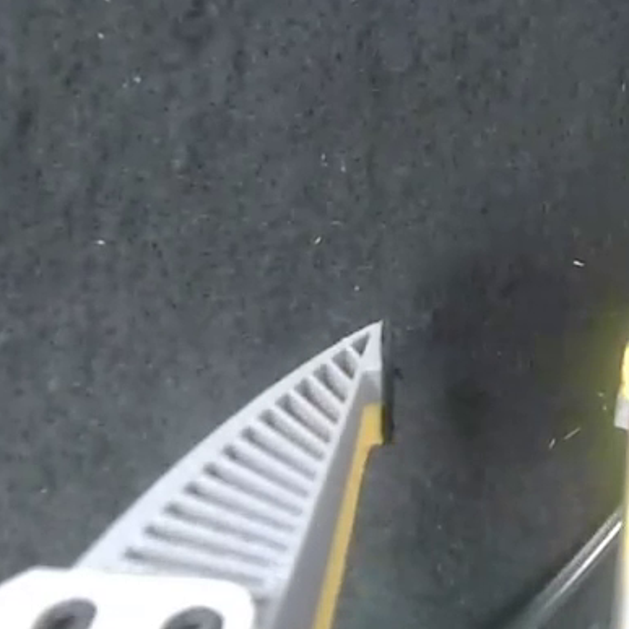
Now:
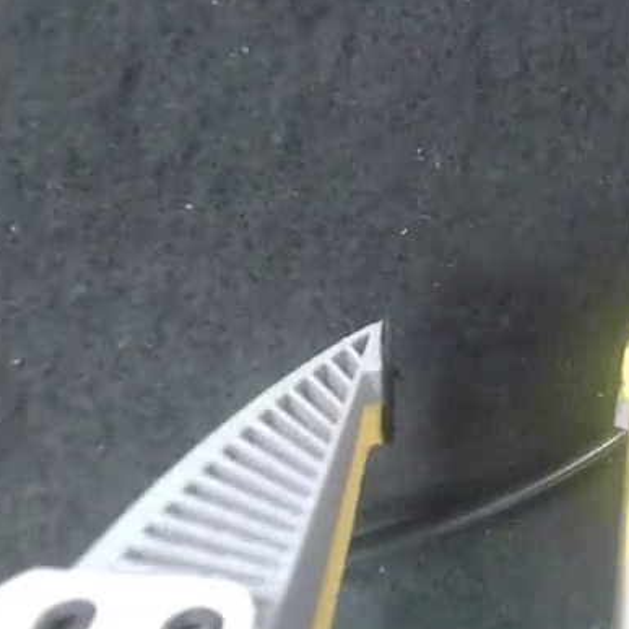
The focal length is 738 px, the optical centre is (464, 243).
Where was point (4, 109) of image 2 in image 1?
out of view
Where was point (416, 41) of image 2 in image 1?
[306, 48]
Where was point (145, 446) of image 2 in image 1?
[87, 483]
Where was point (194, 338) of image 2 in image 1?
[121, 372]
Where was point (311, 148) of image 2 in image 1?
[214, 169]
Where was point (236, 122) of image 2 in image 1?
[136, 152]
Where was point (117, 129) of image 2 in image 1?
[20, 174]
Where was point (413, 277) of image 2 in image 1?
[332, 283]
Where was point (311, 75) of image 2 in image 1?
[205, 96]
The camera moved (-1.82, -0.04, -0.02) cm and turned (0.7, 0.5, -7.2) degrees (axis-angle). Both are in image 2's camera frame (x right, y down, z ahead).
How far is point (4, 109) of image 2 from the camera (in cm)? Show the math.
In image 1: out of view, so can't triangulate
Depth by eye ≈ 14.5 cm
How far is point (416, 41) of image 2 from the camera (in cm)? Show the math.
In image 1: (306, 48)
Lens distortion: small
Without the rotation = (306, 48) rotated by (-0.7, -0.5, 7.2) degrees = (325, 39)
Disparity in x = 325 − 416 = -91 px
Pixels from centre = 325 − 464 = -139 px
Depth = (focal length × move right − pixels from centre × move ahead) / disparity = (738 × (-1.82) − (-139) × (-0.02)) / (-91) = (-1343.16 − 2.78) / (-91) = -1345.94 / (-91) = 14.8 cm
